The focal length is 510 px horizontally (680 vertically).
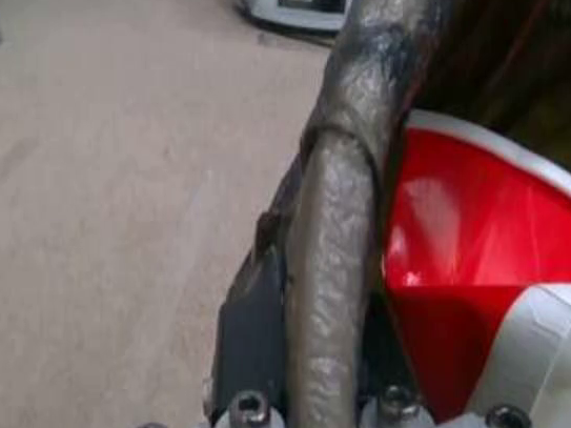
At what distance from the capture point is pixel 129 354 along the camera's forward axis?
1.914 ft

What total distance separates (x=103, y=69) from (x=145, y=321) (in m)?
0.619

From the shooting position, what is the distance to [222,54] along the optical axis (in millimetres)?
1181

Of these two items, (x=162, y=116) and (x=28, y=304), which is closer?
(x=28, y=304)

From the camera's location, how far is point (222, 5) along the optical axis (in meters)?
1.387

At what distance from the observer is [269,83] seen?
109.7 cm

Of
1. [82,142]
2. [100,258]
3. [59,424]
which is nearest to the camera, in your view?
[59,424]

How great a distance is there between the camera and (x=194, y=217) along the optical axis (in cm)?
77.4

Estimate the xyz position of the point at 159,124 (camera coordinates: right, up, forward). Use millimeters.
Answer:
(-236, 124, 955)

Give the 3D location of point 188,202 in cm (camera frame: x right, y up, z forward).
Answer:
(-15.2, 1.2, 79.8)

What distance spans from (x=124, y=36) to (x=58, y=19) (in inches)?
7.72

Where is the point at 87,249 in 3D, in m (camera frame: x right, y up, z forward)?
(-0.279, -0.038, 0.706)

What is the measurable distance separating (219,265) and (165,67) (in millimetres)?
532

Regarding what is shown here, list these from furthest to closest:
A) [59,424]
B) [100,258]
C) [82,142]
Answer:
[82,142] → [100,258] → [59,424]

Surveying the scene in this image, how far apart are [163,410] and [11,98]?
69.4 cm

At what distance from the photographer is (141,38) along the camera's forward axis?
122.1cm

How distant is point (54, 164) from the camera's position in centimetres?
84.4

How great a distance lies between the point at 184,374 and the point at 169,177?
33.4 cm

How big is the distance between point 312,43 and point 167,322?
0.770 m

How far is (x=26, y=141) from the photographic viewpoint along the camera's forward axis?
2.904ft

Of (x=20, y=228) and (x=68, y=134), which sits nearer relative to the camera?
(x=20, y=228)

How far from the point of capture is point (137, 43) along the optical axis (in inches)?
47.27
